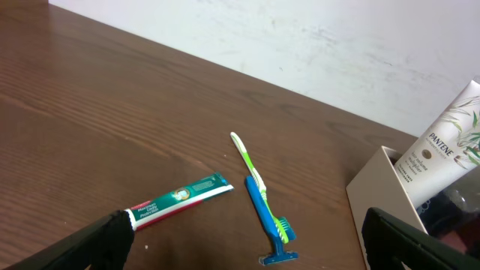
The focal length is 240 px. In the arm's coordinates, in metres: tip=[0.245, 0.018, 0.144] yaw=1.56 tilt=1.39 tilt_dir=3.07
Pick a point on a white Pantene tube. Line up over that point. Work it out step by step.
White Pantene tube: pixel (442, 142)
Where the gripper would land: below the image
Offset right in the image ≈ 0.222 m
Offset up in the image ≈ 0.143 m
Image right, in the arm's axes = (cos(yaw), sin(yaw)) = (cos(1.56), sin(1.56)) = (0.011, 1.000)
Image up, in the arm's axes = (-sin(yaw), cos(yaw)) = (-1.000, 0.011)
Move = offset right × image right + offset up × image up = 0.222 × (0.011, 1.000) + 0.143 × (-1.000, 0.011) = (-0.141, 0.224) m
Target = tip + move = (0.245, 0.018) + (-0.141, 0.224) = (0.104, 0.242) m
Length of the move = √((-0.141)² + 0.224²) = 0.265 m
Already lined up (within 0.02 m)? 0.265 ≥ 0.02, so no
